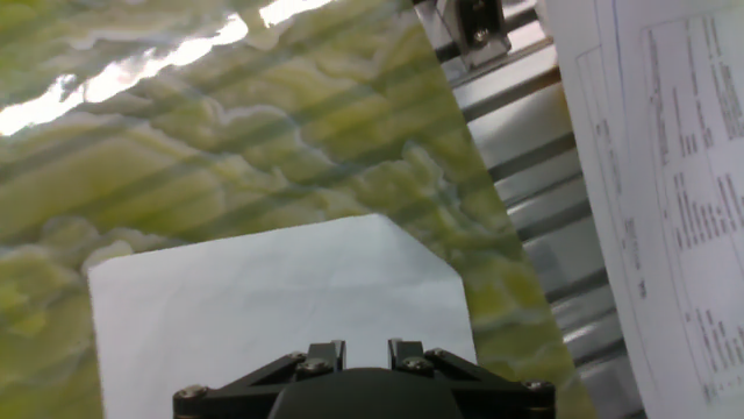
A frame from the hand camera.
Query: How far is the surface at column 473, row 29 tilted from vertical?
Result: Around 42°
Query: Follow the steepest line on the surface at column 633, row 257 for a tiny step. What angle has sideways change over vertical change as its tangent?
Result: Around 61°
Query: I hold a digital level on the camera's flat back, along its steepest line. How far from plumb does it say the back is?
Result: Around 84°
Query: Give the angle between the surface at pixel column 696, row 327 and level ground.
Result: Around 5°
